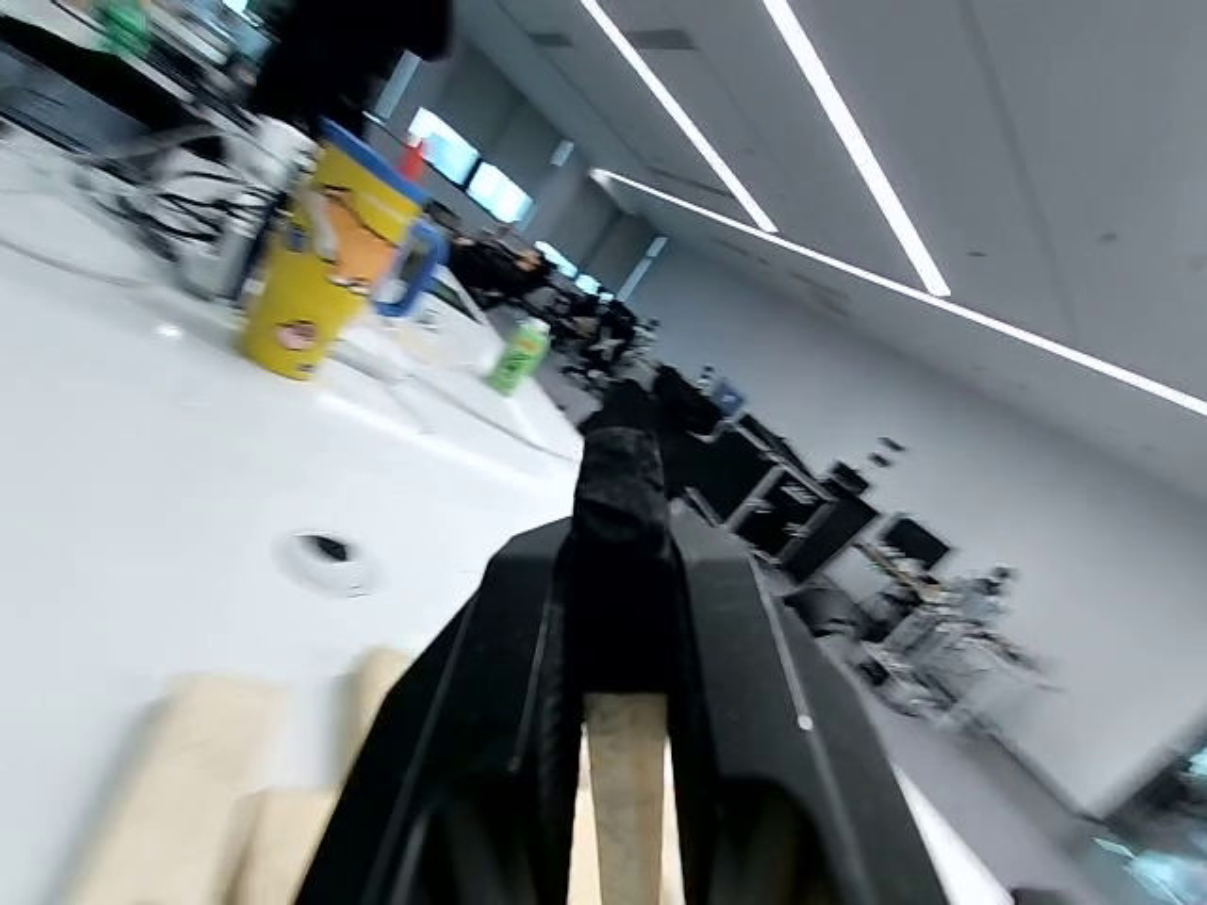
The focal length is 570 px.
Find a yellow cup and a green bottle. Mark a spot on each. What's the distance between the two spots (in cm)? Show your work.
Yellow cup: at (353, 212), depth: about 47.5 cm
Green bottle: at (525, 349), depth: about 96.6 cm
Difference across the image: about 6.5 cm
Depth difference = 96.6 - 47.5 = 49.1 cm
Distance = sqrt(difference across the image^2 + depth difference^2) = sqrt(6.5^2 + 49.1^2) = 49.5 cm
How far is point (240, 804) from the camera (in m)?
0.19
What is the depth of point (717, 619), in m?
0.07
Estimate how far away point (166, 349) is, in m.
0.43
